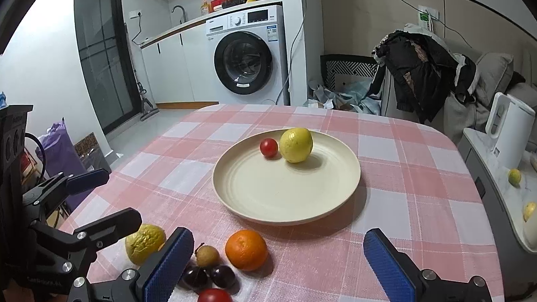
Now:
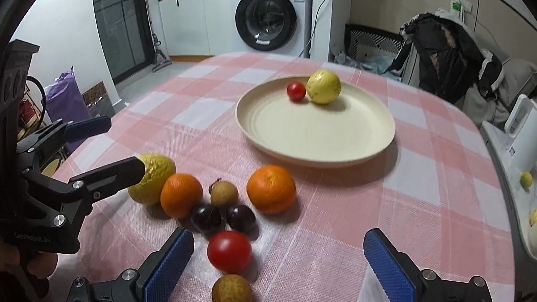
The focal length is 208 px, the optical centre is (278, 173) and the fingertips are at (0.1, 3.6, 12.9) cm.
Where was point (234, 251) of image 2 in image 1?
out of view
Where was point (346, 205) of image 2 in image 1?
[315, 256]
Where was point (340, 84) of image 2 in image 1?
[311, 138]
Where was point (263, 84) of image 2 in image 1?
[238, 143]
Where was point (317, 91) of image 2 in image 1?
[288, 150]
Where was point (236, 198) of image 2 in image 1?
[217, 260]
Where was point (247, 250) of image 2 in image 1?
out of view
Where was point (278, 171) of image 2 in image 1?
[249, 236]
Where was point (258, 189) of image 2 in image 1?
[233, 252]
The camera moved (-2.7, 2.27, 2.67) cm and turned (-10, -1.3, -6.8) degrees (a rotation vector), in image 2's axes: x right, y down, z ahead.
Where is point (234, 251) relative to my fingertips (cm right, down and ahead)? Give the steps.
In image 1: out of view, so can't triangulate
Depth by eye ≈ 12.3 cm
Right of the camera ≈ -2.8 cm
Down from the camera ≈ 4.9 cm
Offset = (right, down, depth) - fingertips = (-2.8, 4.9, 12.3) - (0.1, 3.6, 12.9) = (-2.9, 1.3, -0.6) cm
If I closed now, would that point be between the fingertips? maybe
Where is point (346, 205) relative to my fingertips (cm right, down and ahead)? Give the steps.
In image 1: (315, 256)
Lens distortion: small
Corrected for the turn = (315, 256) rotated by (10, 1.3, 6.8) degrees = (310, 220)
Shift in x = 310 - 346 = -36 px
Pixels from centre = 310 - 278 = 32 px
Depth = (focal length * move right - pixels from centre * move ahead) / shift = (208 * (-2.7) - 32 * 2.67) / (-36) = (-561.6 - 85.44) / (-36) = -647.04 / (-36) = 18.0 cm
Right of the camera ≈ 6.1 cm
Down from the camera ≈ 2.9 cm
Offset = (right, down, depth) - fingertips = (6.1, 2.9, 18.0) - (0.1, 3.6, 12.9) = (6.0, -0.7, 5.1) cm
If I closed now, would that point be between the fingertips? no
